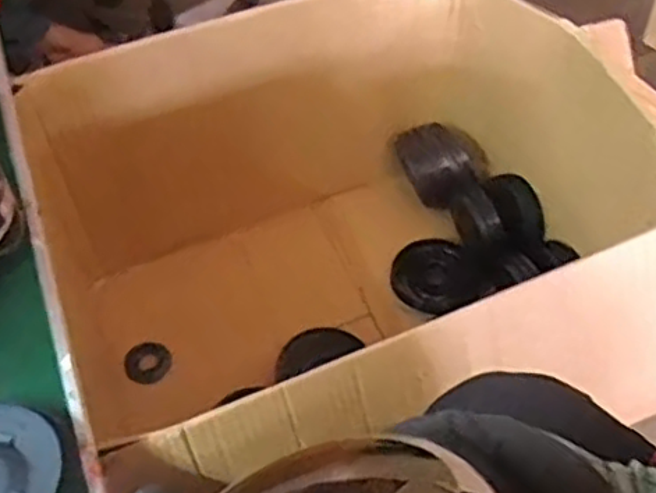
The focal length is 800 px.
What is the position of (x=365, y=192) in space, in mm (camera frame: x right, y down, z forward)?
(59, -84, 1255)

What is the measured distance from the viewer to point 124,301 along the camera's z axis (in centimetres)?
115.1

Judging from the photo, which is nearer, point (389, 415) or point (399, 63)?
point (389, 415)

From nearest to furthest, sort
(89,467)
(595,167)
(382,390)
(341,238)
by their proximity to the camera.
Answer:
(89,467) < (382,390) < (595,167) < (341,238)

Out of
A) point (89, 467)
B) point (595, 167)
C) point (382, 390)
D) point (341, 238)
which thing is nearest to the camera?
point (89, 467)

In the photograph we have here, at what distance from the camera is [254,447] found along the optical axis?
25.97 inches

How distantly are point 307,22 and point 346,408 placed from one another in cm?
60.2

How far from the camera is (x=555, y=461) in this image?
1.198ft

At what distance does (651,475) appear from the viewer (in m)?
0.370

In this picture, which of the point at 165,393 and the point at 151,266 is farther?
the point at 151,266

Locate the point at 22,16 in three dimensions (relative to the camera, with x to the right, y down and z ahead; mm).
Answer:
(-638, -482, 1677)

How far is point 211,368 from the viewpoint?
107.2 centimetres

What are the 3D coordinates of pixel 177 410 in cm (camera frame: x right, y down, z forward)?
(-19.1, 20.8, 102.3)

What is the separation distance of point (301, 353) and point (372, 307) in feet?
0.426

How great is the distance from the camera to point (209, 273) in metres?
1.174

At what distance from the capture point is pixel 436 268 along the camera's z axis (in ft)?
3.724

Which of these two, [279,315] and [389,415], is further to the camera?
[279,315]

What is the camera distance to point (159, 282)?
3.854 ft

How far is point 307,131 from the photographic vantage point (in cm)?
121.3

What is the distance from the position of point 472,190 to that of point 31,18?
109.3 centimetres

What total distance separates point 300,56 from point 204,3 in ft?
2.783

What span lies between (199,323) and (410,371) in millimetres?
497

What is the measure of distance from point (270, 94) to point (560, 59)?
421 millimetres
